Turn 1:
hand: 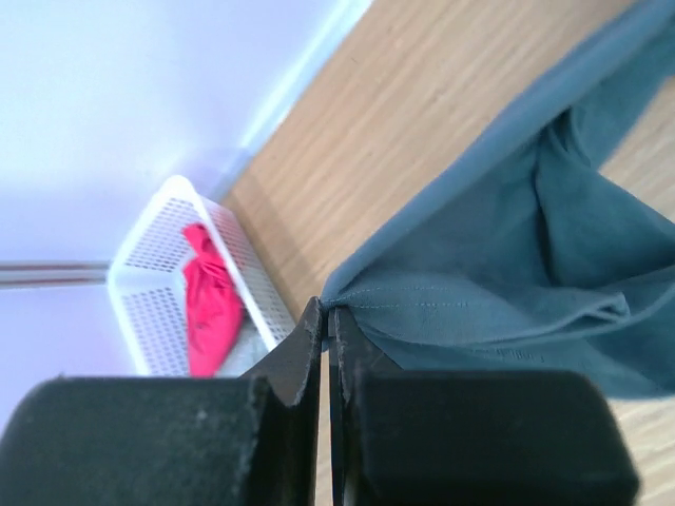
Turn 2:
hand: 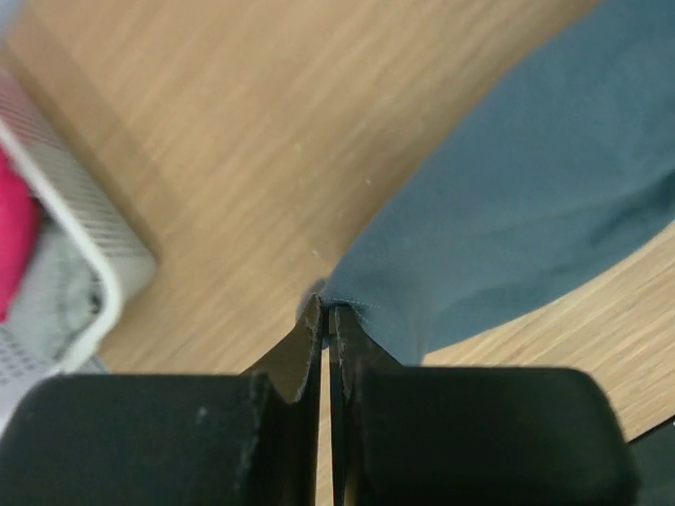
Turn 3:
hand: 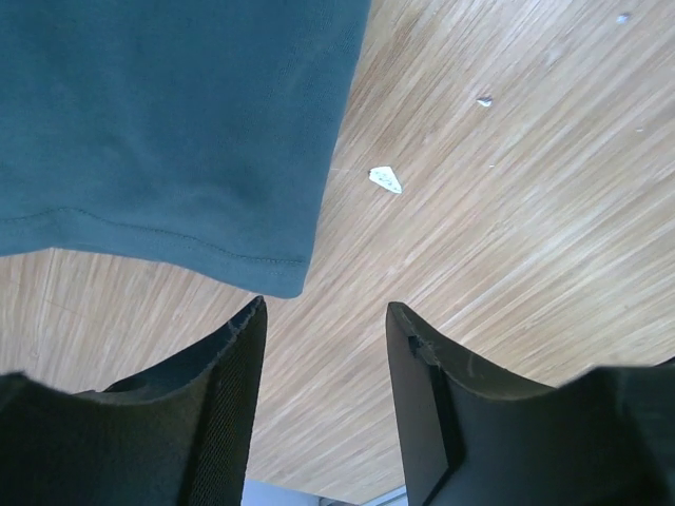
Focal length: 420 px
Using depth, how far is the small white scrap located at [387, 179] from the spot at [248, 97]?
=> 6.3 centimetres
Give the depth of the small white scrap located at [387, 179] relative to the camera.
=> 17.0 centimetres
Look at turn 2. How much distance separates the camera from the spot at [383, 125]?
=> 35.5 centimetres
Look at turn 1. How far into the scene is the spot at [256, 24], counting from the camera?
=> 50.7 centimetres
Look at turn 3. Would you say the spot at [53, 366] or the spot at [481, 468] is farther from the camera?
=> the spot at [53, 366]
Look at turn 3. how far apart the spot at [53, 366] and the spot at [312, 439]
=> 19.6 centimetres
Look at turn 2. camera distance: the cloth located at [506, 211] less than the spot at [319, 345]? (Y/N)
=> N
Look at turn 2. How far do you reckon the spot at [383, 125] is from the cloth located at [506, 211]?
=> 14.0 centimetres
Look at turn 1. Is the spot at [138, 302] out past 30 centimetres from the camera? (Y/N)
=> Y
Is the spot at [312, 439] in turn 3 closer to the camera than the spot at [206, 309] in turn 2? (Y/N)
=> Y
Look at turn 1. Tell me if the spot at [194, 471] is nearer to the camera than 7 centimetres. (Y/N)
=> Y
